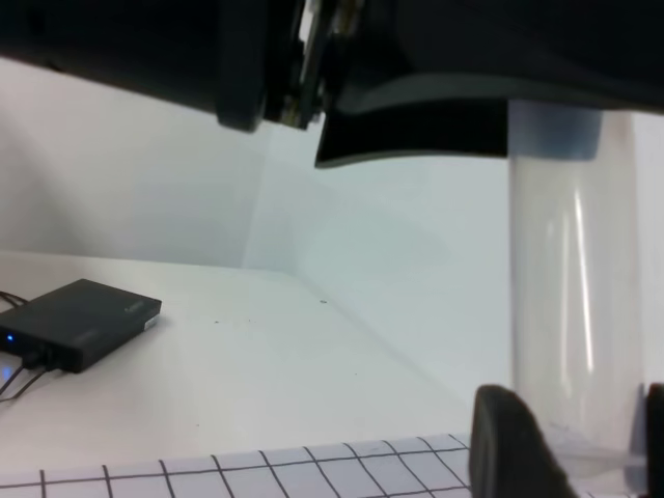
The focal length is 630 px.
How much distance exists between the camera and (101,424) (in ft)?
1.86

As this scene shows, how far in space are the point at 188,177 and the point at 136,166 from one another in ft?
0.33

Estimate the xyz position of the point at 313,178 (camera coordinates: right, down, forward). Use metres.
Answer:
(-0.012, -0.156, 1.109)

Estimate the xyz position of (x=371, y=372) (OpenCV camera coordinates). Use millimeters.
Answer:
(66, 136, 811)

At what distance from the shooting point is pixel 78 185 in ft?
3.50

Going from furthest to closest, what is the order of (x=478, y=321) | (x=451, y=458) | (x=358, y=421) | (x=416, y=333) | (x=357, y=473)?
(x=416, y=333) > (x=478, y=321) > (x=358, y=421) > (x=451, y=458) > (x=357, y=473)

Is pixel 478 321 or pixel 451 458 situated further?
pixel 478 321

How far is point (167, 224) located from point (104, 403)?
62.9 centimetres

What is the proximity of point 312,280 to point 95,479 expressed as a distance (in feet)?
2.31

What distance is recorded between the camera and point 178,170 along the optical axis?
1.16 meters

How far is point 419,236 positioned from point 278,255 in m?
0.41

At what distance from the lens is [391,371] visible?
2.710ft

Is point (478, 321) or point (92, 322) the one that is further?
point (478, 321)

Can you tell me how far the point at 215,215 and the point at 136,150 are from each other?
0.21m

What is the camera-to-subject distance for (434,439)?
58.2 cm

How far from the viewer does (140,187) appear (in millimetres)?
1132

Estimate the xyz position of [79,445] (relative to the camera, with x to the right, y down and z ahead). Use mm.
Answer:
(-202, 149, 532)

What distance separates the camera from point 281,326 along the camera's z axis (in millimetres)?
891

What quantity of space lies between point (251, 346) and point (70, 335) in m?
0.22

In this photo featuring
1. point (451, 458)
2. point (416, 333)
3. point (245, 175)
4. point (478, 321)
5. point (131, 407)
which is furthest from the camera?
point (245, 175)

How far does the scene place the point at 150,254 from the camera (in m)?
1.19

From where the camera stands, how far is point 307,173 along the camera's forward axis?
112.7cm
